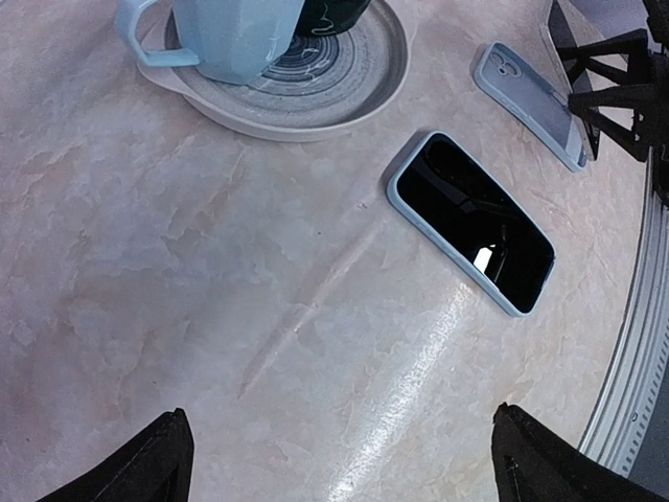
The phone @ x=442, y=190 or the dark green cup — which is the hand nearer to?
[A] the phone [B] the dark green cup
A
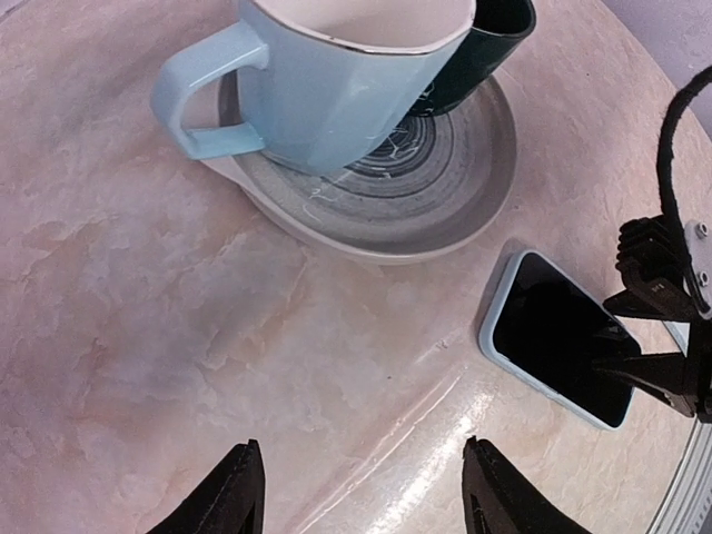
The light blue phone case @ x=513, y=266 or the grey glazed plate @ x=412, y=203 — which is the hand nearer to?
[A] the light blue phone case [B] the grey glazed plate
B
